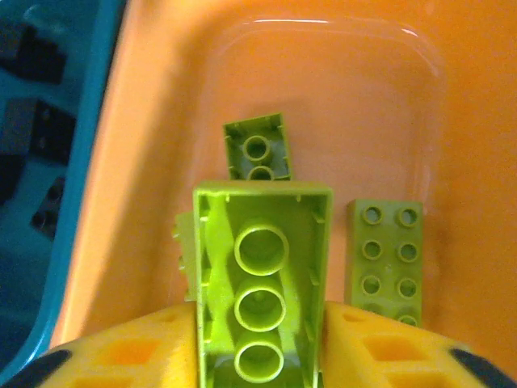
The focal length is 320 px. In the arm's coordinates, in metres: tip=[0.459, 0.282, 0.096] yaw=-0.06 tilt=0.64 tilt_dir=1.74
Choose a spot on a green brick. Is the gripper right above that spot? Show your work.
Green brick: at (262, 232)
Going straight down, the gripper lands at: (260, 317)
Offset right in the picture ~ 0.004 m
Offset up in the picture ~ 0.024 m
Picture right, in the arm's axes = (cos(yaw), sin(yaw)) = (cos(-0.06), sin(-0.06)) = (0.998, -0.060)
Picture up, in the arm's axes = (-sin(yaw), cos(yaw)) = (0.060, 0.998)
Move = offset right * picture right + offset up * picture up = 0.004 * (0.998, -0.060) + 0.024 * (0.060, 0.998) = (0.005, 0.024) m
New position = tip + move = (0.459, 0.282) + (0.005, 0.024) = (0.464, 0.306) m
Length of the move = sqrt(0.005**2 + 0.024**2) = 0.025 m
Lined up (within 0.02 m)? 0.025 >= 0.02, so no
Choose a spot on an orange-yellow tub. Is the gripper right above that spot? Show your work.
Orange-yellow tub: at (393, 93)
Going straight down, the gripper lands at: (260, 317)
Offset right in the picture ~ 0.063 m
Offset up in the picture ~ 0.104 m
Picture right, in the arm's axes = (cos(yaw), sin(yaw)) = (cos(-0.06), sin(-0.06)) = (0.998, -0.060)
Picture up, in the arm's axes = (-sin(yaw), cos(yaw)) = (0.060, 0.998)
Move = offset right * picture right + offset up * picture up = 0.063 * (0.998, -0.060) + 0.104 * (0.060, 0.998) = (0.069, 0.100) m
New position = tip + move = (0.459, 0.282) + (0.069, 0.100) = (0.528, 0.382) m
Length of the move = sqrt(0.069**2 + 0.100**2) = 0.121 m
Lined up (within 0.02 m)? 0.121 >= 0.02, so no
